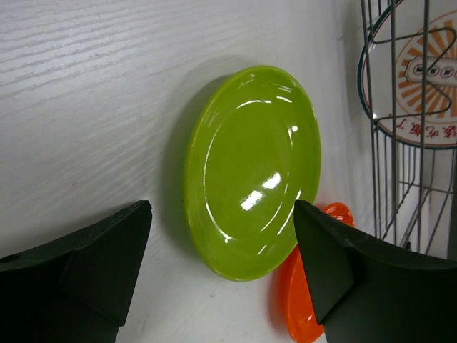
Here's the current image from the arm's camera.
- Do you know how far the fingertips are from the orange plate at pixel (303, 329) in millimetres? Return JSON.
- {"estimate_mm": 214}
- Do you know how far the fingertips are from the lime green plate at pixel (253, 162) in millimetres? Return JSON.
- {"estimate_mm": 62}
